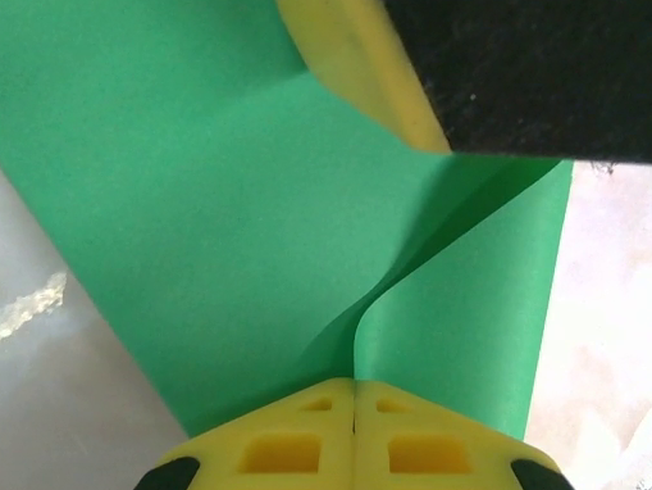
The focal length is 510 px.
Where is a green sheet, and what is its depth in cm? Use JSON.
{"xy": [261, 243], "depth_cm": 9.0}
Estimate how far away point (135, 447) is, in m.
0.083
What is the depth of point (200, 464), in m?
0.062
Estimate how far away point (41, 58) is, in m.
0.076
